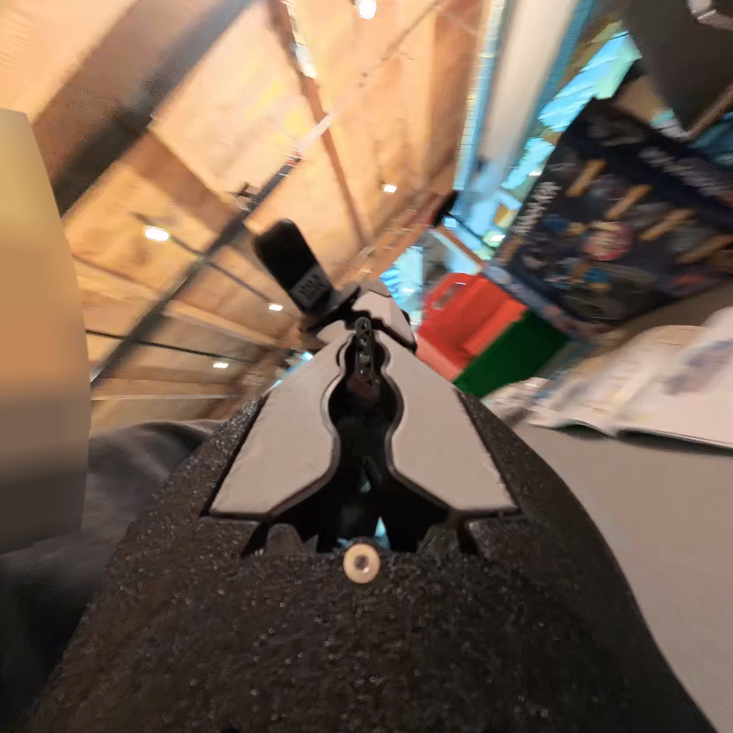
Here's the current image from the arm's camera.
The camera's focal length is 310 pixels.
Q: If I'm looking through this camera, how far away is pixel (251, 138)? In metres, please. Tell me briefly.
A: Looks like 2.76 m.
Q: If I'm looking through this camera, how far away is pixel (417, 109)? In metres, please. Tell me briefly.
A: Looks like 3.77 m.
Q: If I'm looking through this camera, how far away is pixel (729, 590)? In metres, please. Tell me briefly.
A: Looks like 0.12 m.
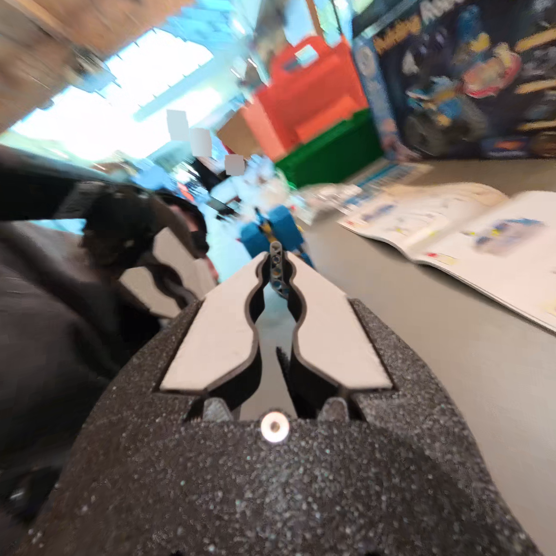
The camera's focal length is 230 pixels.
Q: If I'm looking through this camera, how far away is pixel (89, 292)? In metres, please. Tell me briefly.
A: Looks like 0.32 m.
Q: If I'm looking through this camera, how far away is pixel (267, 389)? In metres, please. Tell me briefly.
A: Looks like 0.23 m.
Q: If I'm looking through this camera, how far away is pixel (71, 159)? In metres, please. Tell me briefly.
A: Looks like 4.34 m.
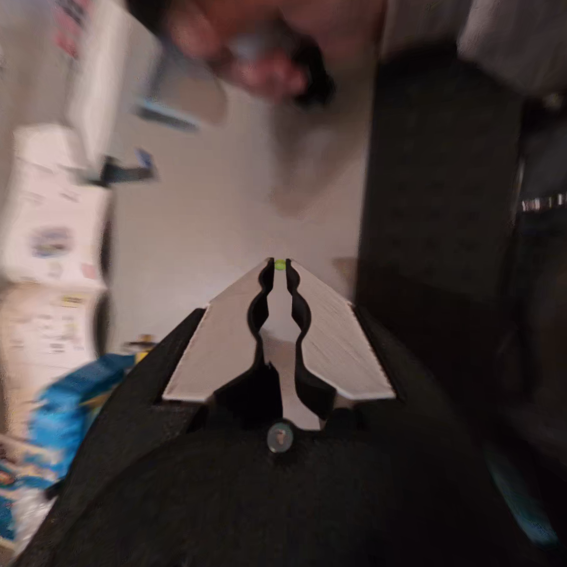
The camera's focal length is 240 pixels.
Q: If I'm looking through this camera, how far away is pixel (483, 46)? In metres, please. Tell me briefly.
A: Looks like 0.15 m.
Q: If I'm looking through this camera, how far away is pixel (347, 394)? In metres, please. Tell me briefly.
A: Looks like 0.06 m.
Q: If I'm looking through this camera, how far away is pixel (97, 402)? In metres, please. Tell me briefly.
A: Looks like 0.13 m.
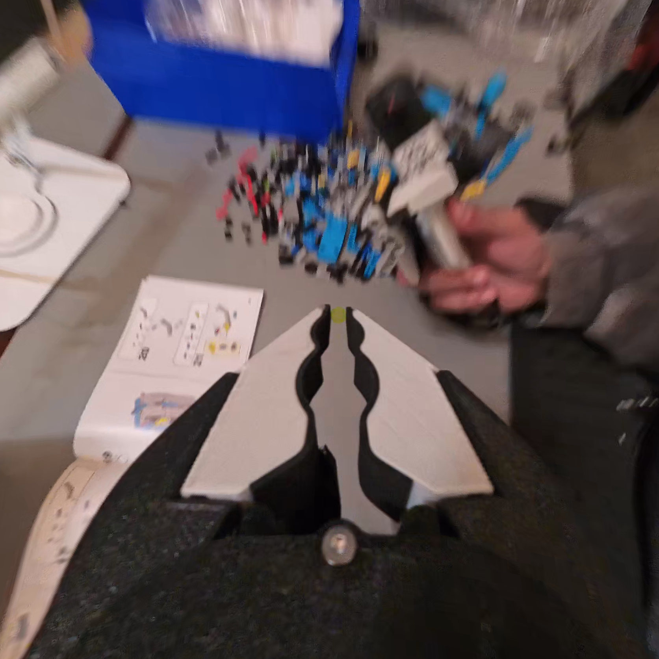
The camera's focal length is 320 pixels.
Q: If I'm looking through this camera, how far away is pixel (524, 205)? In metres, please. Tell me briefly.
A: Looks like 0.38 m.
Q: If I'm looking through this camera, how far away is pixel (125, 214)? In metres, please. Tell me briefly.
A: Looks like 0.39 m.
Q: If I'm looking through this camera, how far away is pixel (539, 346)? In metres, please. Tell me briefly.
A: Looks like 0.31 m.
